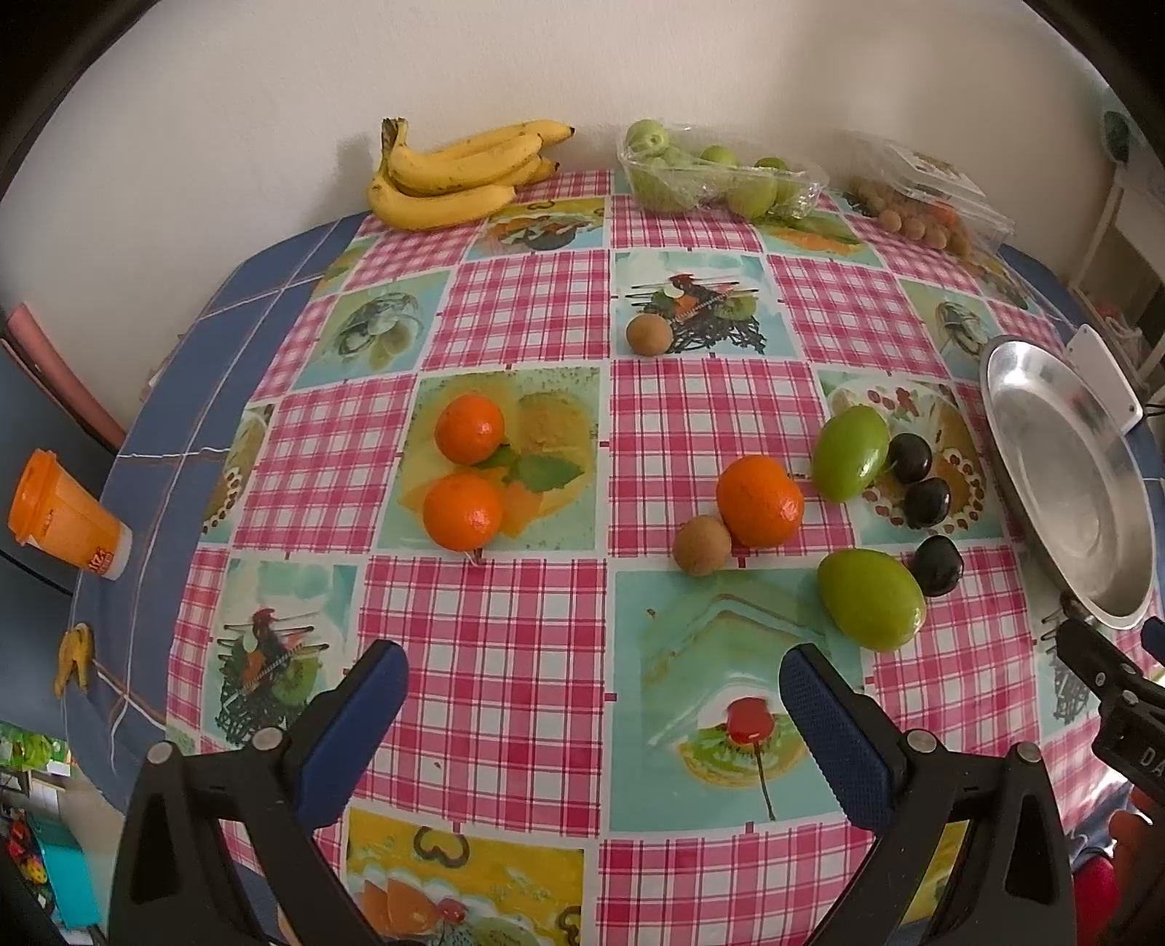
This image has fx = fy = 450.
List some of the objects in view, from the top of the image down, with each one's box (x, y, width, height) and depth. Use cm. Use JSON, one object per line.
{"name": "yellow banana bunch", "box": [368, 118, 206, 112], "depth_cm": 32.2}
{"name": "clear plastic fruit container", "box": [617, 119, 212, 102], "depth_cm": 27.5}
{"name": "green round fruit", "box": [624, 119, 47, 38], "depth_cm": 30.6}
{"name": "green round fruit", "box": [700, 145, 38, 21], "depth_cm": 32.4}
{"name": "green round fruit", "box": [725, 176, 55, 45], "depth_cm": 29.5}
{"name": "orange fruit", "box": [434, 394, 71, 72], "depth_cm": 20.8}
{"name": "green mango", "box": [811, 405, 79, 98], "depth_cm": 18.0}
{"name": "black plum", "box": [888, 432, 45, 52], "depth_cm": 19.2}
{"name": "orange fruit", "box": [716, 456, 88, 92], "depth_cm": 17.2}
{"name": "orange fruit", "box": [422, 472, 83, 80], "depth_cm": 18.7}
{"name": "black plum", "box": [902, 477, 49, 51], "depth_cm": 17.9}
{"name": "black plum", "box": [909, 536, 54, 61], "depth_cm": 16.2}
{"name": "green mango", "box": [817, 549, 109, 102], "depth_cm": 15.2}
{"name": "green round fruit", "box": [271, 655, 49, 52], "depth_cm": 18.2}

